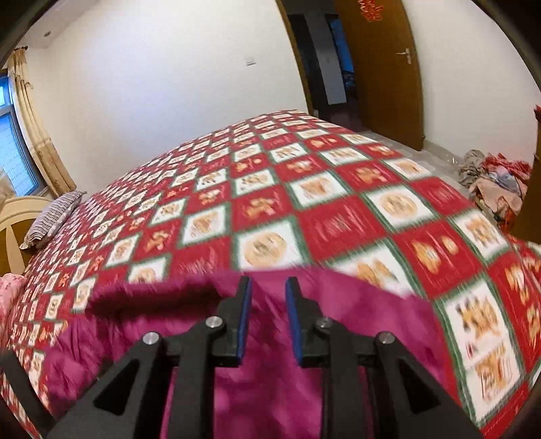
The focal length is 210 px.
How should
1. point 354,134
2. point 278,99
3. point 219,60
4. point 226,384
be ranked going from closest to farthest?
1. point 226,384
2. point 354,134
3. point 219,60
4. point 278,99

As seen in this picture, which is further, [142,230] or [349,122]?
[349,122]

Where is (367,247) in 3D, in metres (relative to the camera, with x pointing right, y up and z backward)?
(0.113, -0.018, -0.209)

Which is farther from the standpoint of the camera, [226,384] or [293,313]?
[226,384]

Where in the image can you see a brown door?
[389,68]

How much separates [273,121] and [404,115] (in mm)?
1607

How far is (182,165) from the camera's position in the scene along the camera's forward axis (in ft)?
2.17

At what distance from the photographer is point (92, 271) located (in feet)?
1.05

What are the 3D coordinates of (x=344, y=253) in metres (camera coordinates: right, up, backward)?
(0.086, -0.025, -0.213)

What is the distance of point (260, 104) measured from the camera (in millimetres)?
1675

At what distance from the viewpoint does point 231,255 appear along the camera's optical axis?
258mm

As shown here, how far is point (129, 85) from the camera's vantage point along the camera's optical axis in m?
1.22

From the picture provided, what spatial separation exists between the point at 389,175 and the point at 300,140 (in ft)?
0.89

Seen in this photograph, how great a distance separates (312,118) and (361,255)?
0.67 metres

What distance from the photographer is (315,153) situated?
1.376ft

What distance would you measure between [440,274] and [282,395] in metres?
0.18

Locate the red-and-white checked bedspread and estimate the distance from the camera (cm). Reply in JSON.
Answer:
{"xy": [304, 209], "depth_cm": 28.6}

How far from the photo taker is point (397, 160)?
12.79 inches

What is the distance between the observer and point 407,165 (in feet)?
1.00
